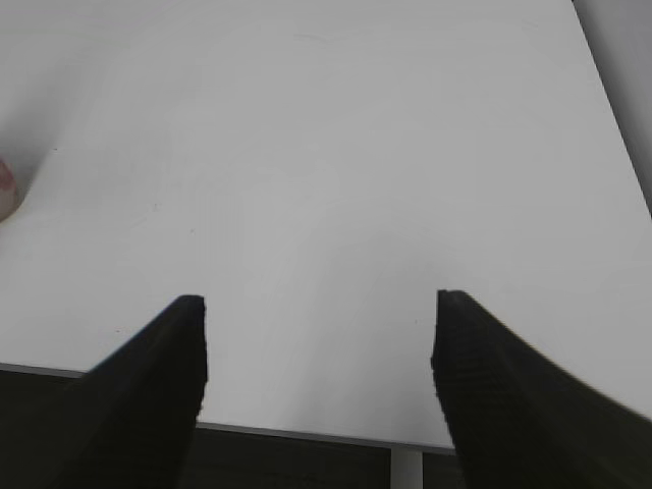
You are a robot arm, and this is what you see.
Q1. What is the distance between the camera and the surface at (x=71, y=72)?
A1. Around 52.1 cm.

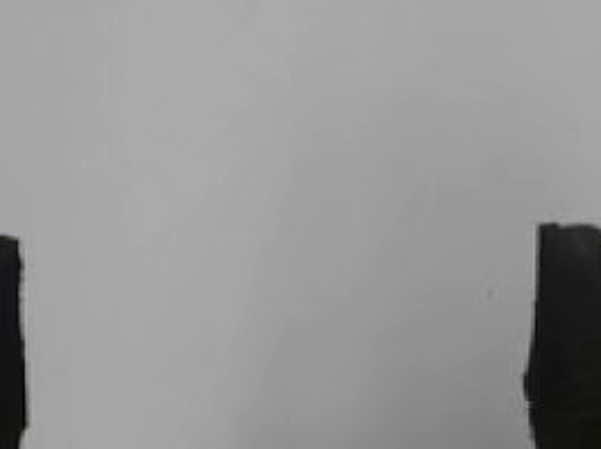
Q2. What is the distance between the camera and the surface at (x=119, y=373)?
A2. Around 36.1 cm.

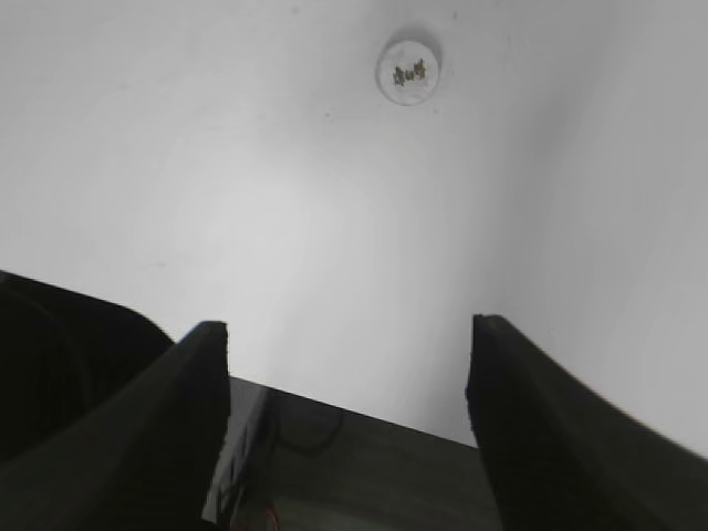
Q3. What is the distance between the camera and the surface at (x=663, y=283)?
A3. Around 29.2 cm.

